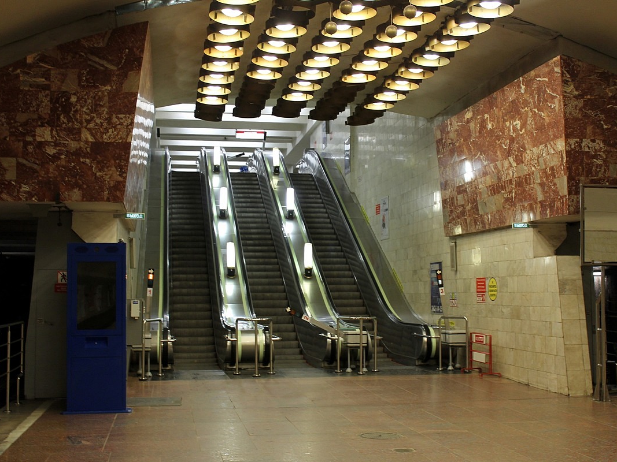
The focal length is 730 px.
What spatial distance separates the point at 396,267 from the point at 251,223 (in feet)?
13.3

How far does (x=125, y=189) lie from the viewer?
8.59 m

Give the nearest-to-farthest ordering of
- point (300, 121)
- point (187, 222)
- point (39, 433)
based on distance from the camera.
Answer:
point (39, 433) → point (187, 222) → point (300, 121)

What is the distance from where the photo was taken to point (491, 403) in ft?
28.4

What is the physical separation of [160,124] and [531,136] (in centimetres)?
1749

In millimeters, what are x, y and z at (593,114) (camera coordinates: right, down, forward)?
(3540, -1450, 9016)

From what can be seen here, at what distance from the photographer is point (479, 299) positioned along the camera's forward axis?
11777 mm

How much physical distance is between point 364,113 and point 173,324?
5424 mm

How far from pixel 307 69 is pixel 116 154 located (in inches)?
108

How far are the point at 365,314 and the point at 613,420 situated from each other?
724 centimetres

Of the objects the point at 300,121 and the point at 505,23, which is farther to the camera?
the point at 300,121

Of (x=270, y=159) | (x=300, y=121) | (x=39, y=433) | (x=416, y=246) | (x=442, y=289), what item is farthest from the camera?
(x=300, y=121)

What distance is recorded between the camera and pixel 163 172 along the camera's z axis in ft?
63.4

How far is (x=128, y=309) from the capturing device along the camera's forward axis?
34.1 ft

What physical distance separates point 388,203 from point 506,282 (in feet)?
18.3

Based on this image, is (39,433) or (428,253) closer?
(39,433)

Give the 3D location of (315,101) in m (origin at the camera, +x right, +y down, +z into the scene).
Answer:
(0.15, -2.83, 15.82)

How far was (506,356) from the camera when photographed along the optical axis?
11.0m

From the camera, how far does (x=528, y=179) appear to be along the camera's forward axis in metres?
9.80

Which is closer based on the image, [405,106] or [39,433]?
[39,433]

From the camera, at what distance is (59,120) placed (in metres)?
8.49

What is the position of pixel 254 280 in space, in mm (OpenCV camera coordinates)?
(-1128, 1037, 15232)

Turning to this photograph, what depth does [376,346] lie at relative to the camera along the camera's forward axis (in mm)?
11378
